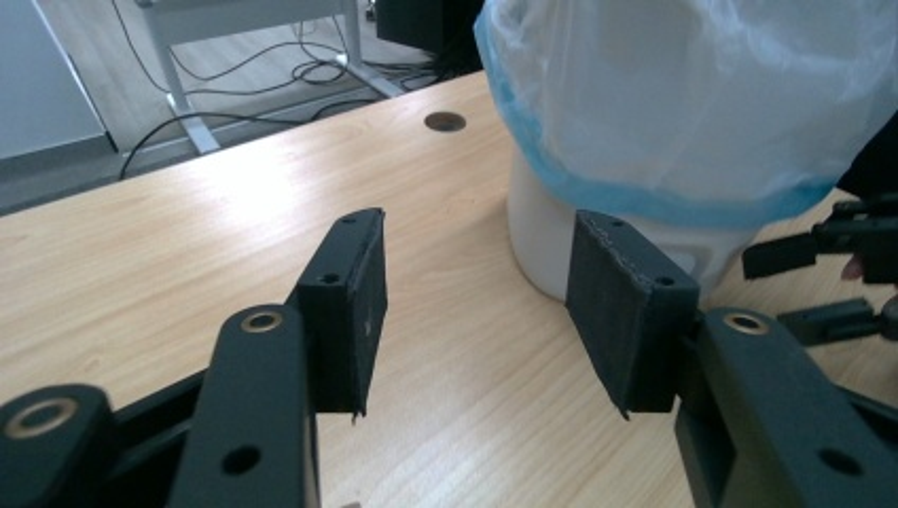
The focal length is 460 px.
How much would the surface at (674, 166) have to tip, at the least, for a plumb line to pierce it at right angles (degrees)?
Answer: About 82°.
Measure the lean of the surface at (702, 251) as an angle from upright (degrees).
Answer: About 16°.
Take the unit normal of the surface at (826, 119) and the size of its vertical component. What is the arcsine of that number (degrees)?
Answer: About 9°.
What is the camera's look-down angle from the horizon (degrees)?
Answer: About 44°.
